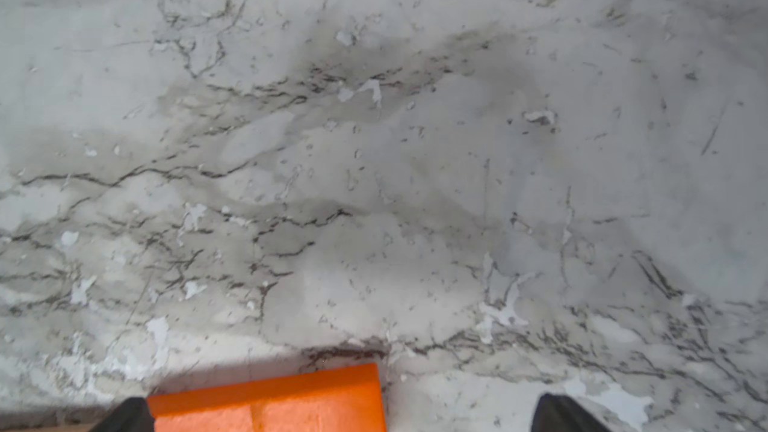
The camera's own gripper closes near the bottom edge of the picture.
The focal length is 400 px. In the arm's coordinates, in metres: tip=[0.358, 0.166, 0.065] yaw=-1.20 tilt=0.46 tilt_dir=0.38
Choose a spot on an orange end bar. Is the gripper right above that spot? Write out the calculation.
Orange end bar: at (286, 428)
Going straight down, the gripper lands at: (338, 337)
Offset right in the picture ≈ -0.018 m
Offset up in the picture ≈ -0.025 m
Picture right, in the arm's axes = (cos(yaw), sin(yaw)) = (cos(-1.20), sin(-1.20)) = (0.362, -0.932)
Picture up, in the arm's axes = (-sin(yaw), cos(yaw)) = (0.932, 0.362)
Move = offset right × picture right + offset up × picture up = -0.018 × (0.362, -0.932) + (-0.025) × (0.932, 0.362) = (-0.030, 0.008) m
New position = tip + move = (0.358, 0.166) + (-0.030, 0.008) = (0.328, 0.174) m
Length of the move = √((-0.030)² + 0.008²) = 0.031 m
Lined up (within 0.02 m)? 0.031 ≥ 0.02, so no
